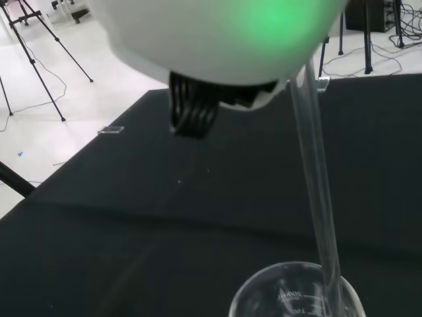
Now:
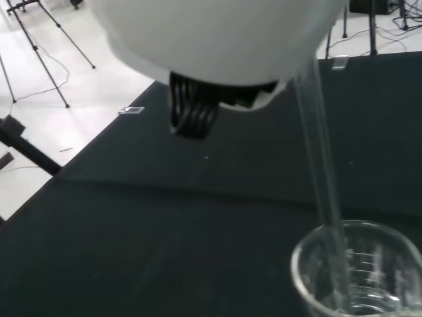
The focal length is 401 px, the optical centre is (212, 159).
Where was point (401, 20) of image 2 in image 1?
[397, 37]
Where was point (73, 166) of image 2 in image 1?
[43, 188]
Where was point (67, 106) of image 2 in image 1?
[63, 119]
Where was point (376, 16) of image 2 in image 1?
[372, 34]
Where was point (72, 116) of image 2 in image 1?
[67, 129]
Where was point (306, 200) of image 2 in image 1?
[272, 230]
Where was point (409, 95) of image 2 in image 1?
[384, 120]
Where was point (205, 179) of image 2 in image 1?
[174, 205]
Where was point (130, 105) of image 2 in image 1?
[110, 125]
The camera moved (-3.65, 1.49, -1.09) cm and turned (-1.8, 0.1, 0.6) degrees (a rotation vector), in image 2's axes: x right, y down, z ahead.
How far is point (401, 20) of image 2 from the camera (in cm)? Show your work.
Match in image 1: (397, 37)
Lens distortion: small
With the camera's turn undone = (397, 37) rotated by (1.8, -0.1, -0.6) degrees = (397, 21)
Disparity in x = 397 - 401 = -4 px, too small to triangulate
Estimated depth: about 254.5 cm
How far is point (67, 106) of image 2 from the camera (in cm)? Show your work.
Match in image 1: (63, 119)
Lens distortion: small
With the camera's turn undone = (63, 119) rotated by (1.8, -0.1, -0.6) degrees = (61, 108)
Disparity in x = 61 - 67 = -6 px, too small to triangulate
Estimated depth: about 282.7 cm
